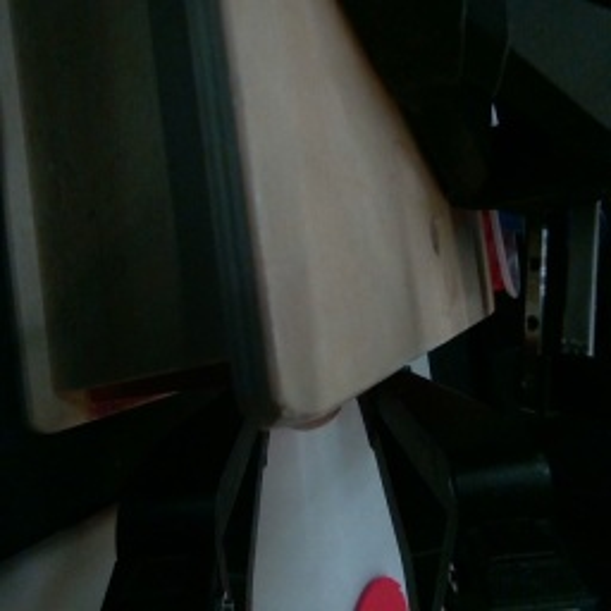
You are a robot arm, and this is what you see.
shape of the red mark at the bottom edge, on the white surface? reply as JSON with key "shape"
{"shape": "round"}
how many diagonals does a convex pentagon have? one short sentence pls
A convex pentagon has five diagonals.
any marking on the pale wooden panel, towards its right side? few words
a dark wood knot
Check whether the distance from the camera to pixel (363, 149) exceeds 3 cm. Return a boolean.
true
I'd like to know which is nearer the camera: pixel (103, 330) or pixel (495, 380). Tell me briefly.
Depth-wise, of pixel (103, 330) and pixel (495, 380), the nearer is pixel (103, 330).
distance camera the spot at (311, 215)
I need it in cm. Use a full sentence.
The camera is separated from the spot at (311, 215) by 6.1 cm.
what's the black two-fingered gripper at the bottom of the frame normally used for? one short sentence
It is used to grasp and hold objects so a robot or person can move them.
